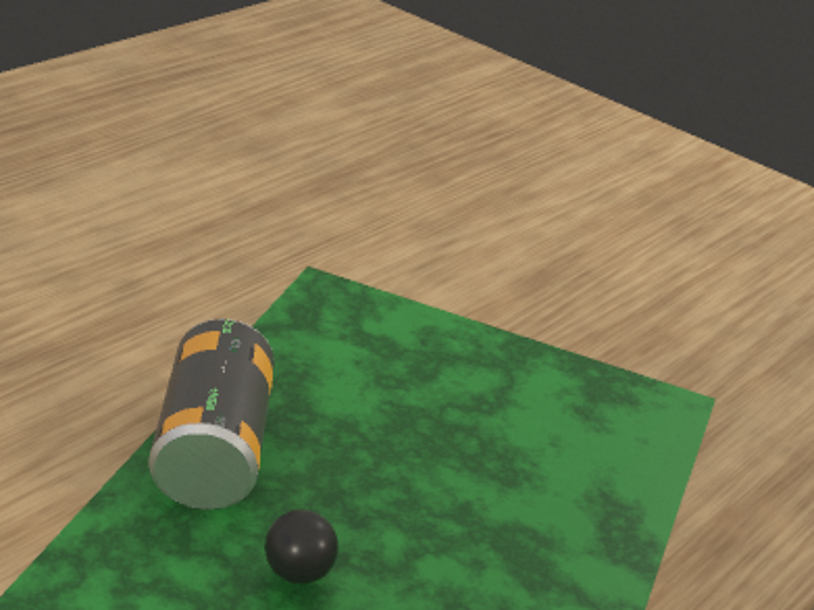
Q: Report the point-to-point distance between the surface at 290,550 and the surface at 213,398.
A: 4 inches
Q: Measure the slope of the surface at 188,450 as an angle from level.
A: 90°
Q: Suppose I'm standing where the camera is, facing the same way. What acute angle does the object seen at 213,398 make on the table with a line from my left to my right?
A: 90°
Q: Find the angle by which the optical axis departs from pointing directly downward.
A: 58°
